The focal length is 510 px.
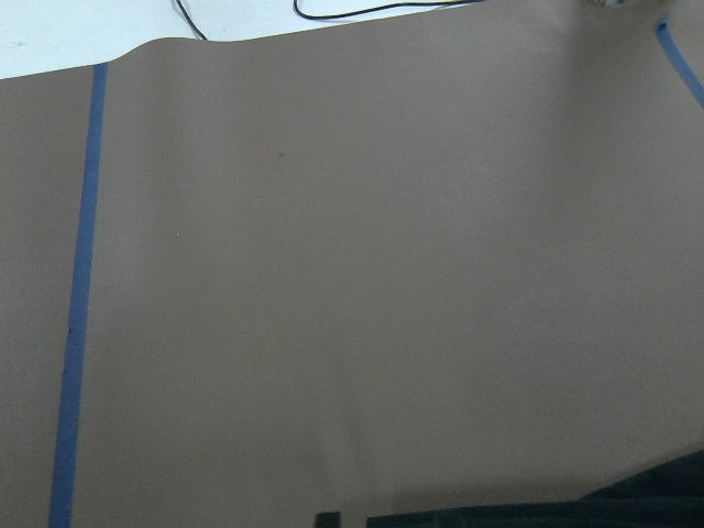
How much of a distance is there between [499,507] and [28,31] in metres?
0.661

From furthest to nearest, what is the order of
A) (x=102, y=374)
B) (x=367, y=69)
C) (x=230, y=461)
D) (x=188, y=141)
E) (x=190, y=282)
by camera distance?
(x=367, y=69)
(x=188, y=141)
(x=190, y=282)
(x=102, y=374)
(x=230, y=461)

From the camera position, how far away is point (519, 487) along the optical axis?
0.738ft

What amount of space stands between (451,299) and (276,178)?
131 mm

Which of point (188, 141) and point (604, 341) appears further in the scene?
point (188, 141)

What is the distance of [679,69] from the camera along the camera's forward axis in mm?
346

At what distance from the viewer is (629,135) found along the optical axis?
12.60 inches

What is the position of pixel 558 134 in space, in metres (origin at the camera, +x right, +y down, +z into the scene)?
(0.130, -0.083, 0.323)

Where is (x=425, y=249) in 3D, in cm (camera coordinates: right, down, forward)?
(4.1, -1.0, 28.7)

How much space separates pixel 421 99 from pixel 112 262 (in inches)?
8.64

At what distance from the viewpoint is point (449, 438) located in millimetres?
237

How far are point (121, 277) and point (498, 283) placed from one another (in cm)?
20.8

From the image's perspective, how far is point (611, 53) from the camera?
1.168ft

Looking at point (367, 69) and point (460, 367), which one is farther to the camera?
point (367, 69)

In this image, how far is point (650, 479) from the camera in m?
0.224

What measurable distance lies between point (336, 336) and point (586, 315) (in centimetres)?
12.9

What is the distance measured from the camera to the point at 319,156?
0.323 m

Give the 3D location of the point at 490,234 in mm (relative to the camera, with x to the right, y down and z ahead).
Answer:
(78, -18, 289)

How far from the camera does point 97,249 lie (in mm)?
297

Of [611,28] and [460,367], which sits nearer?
[460,367]

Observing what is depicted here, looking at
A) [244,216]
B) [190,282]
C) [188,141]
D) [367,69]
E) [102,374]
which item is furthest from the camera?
[367,69]

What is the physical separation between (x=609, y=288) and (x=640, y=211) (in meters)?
0.057

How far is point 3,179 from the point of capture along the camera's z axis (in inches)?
12.85
